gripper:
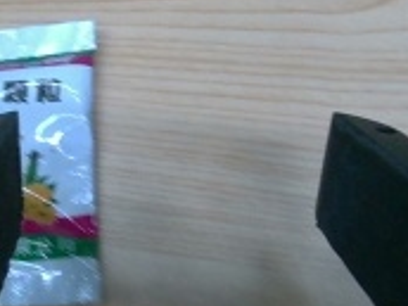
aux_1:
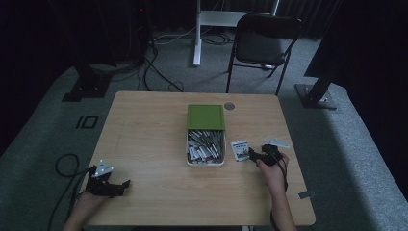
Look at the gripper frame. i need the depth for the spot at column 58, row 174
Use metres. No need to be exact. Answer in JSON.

{"result_m": 0.13}

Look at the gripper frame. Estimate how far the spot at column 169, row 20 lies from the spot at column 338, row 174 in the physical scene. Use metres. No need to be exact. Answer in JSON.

{"result_m": 0.08}

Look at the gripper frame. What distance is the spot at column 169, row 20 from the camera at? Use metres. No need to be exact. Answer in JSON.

{"result_m": 0.16}

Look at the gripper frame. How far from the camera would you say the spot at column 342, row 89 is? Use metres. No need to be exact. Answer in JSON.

{"result_m": 0.15}

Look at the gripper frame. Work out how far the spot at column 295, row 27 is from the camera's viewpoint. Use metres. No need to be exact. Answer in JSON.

{"result_m": 0.16}

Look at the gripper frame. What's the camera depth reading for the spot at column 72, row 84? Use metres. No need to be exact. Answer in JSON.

{"result_m": 0.14}

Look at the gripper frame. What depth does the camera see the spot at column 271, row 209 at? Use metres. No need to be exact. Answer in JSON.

{"result_m": 0.13}

